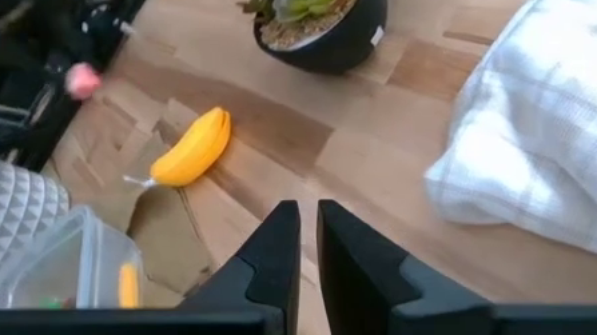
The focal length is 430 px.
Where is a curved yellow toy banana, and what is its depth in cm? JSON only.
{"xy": [196, 151], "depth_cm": 37.6}
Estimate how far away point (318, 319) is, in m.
0.267
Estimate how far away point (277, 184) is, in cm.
33.4
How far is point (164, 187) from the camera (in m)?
0.408
